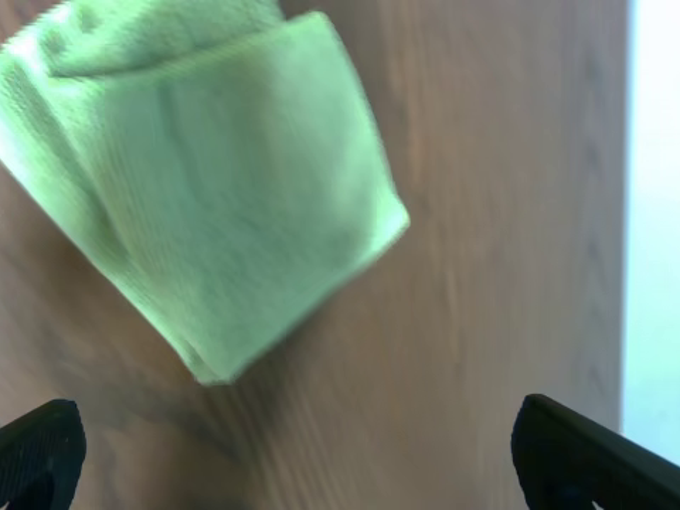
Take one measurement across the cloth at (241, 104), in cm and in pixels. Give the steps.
Actual size ≈ 12.9 cm
Opposite edges: (77, 244), (332, 28)
Apparent size = sqrt((332 - 77)^2 + (244 - 28)^2) = 334 px
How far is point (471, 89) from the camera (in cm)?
31.2
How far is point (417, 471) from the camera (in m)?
0.37
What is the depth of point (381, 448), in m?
0.34
